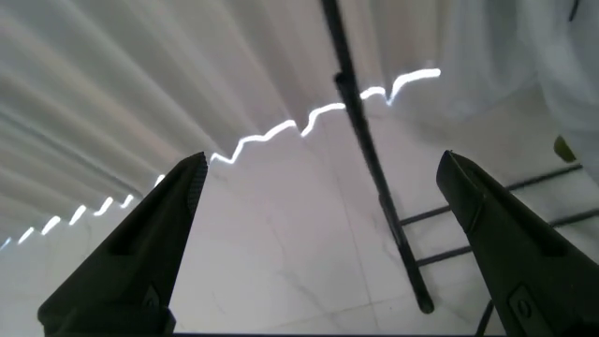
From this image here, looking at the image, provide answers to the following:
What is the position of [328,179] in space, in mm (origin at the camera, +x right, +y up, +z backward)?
(123, -38, -1260)

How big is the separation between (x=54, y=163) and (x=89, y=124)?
284 millimetres

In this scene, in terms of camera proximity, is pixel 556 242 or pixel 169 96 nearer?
pixel 556 242

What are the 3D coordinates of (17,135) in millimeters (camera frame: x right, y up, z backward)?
(-1094, 136, -1172)

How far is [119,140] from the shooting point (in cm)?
133.8

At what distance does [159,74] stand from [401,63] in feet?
3.197

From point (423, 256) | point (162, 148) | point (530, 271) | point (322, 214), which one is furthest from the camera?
point (162, 148)

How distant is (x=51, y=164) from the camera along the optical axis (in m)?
1.334

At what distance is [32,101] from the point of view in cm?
111.4

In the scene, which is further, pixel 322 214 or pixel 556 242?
pixel 322 214

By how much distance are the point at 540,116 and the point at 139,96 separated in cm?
148.2

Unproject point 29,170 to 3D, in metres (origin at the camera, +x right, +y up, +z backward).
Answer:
(-1.229, -0.003, -1.374)

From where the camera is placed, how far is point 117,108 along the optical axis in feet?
3.939

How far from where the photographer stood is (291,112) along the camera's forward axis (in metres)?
1.361

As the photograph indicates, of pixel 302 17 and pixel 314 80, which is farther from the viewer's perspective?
pixel 314 80

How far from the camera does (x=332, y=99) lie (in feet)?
4.625

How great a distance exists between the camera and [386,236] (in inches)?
41.15

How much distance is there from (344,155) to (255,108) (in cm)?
46.0

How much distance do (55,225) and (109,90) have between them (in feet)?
3.667

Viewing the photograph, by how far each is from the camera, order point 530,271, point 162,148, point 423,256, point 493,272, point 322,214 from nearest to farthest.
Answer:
point 530,271, point 493,272, point 423,256, point 322,214, point 162,148

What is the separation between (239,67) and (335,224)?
71.4 centimetres

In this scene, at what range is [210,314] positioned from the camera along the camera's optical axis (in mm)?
1134

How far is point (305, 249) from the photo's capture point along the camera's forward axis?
44.67 inches
